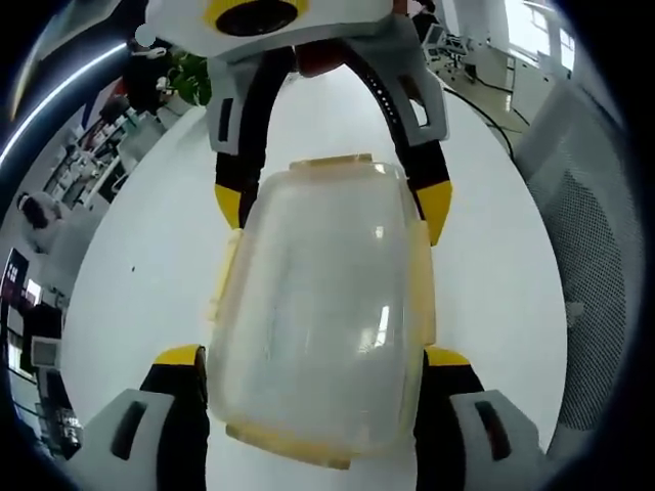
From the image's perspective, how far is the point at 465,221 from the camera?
0.172 m

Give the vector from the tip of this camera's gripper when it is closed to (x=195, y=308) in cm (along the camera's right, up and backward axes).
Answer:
(-13.9, -1.7, -8.1)

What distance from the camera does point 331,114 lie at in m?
0.333

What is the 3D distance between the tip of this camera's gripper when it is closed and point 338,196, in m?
0.118

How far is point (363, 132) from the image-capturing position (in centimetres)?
27.7

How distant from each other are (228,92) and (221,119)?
1.6 centimetres

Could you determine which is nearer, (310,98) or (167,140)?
(310,98)

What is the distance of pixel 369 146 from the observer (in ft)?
0.842

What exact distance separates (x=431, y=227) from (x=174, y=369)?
0.151 metres

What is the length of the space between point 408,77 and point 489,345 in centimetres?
18.1

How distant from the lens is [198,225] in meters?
0.277

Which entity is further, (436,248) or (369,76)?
(436,248)

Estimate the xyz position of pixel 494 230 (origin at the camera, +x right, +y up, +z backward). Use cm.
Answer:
(16.3, 1.6, -15.8)

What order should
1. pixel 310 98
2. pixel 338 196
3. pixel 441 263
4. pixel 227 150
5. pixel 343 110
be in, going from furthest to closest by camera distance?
pixel 310 98
pixel 343 110
pixel 338 196
pixel 441 263
pixel 227 150

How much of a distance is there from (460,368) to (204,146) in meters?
0.607

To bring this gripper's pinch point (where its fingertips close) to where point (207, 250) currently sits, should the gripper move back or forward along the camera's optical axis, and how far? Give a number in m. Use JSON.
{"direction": "forward", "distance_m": 0.120}

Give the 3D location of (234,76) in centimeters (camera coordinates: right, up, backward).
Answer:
(-4.4, 8.7, -7.7)

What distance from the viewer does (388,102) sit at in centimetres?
8.1

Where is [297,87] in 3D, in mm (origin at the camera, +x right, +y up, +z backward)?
(-73, 451, -485)

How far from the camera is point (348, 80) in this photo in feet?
1.384

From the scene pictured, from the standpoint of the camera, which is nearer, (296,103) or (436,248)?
(436,248)

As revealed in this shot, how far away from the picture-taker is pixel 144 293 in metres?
0.249

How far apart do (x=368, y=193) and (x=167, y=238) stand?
1.046 feet

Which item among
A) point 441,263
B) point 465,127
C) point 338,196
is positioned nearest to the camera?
point 441,263

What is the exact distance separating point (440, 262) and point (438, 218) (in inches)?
2.68

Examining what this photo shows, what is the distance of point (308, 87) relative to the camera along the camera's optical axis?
1.503 ft

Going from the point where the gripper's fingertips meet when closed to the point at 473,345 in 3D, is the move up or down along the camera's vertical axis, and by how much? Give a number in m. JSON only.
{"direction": "down", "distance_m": 0.023}
